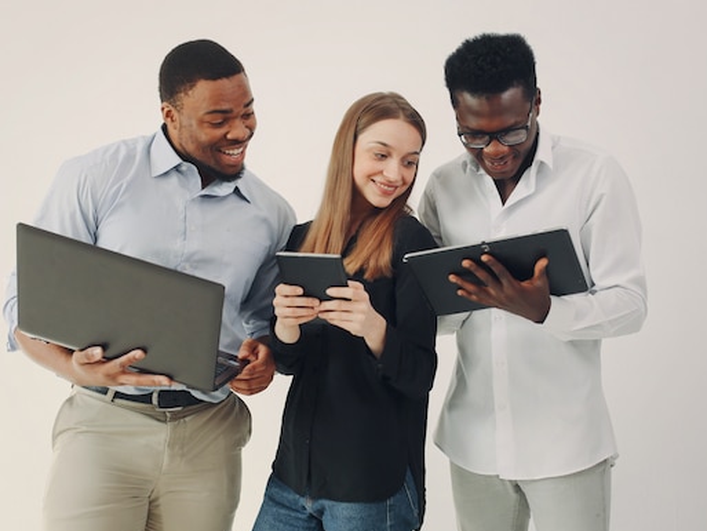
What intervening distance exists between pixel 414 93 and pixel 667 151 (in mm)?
1076

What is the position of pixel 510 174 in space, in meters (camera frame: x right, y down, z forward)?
(0.37, -0.21, 2.19)

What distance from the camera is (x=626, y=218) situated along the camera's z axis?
7.01 feet

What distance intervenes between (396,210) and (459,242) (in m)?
0.23

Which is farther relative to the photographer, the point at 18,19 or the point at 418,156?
the point at 18,19

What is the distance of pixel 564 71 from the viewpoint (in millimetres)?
3850

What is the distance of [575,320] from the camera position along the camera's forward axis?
2045 mm

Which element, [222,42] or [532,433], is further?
[222,42]

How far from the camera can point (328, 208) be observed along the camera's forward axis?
216 cm

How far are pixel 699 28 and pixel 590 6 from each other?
1.43ft

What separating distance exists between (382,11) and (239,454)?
90.5 inches

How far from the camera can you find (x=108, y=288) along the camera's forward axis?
1.99 meters

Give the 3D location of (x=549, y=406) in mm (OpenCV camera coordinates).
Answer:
(461, 331, 2191)

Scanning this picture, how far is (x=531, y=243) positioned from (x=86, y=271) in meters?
0.94

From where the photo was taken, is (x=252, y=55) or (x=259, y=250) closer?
(x=259, y=250)

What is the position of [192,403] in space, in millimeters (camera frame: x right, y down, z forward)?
(-404, 345, 2320)

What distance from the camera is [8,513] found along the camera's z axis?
172 inches

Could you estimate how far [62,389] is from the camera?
4302 millimetres

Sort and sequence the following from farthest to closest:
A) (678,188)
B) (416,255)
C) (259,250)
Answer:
(678,188) → (259,250) → (416,255)

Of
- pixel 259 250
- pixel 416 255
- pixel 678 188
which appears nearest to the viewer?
pixel 416 255

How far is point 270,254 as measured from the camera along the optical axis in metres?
2.42

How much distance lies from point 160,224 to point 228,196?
191mm

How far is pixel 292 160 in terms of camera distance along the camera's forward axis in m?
4.09
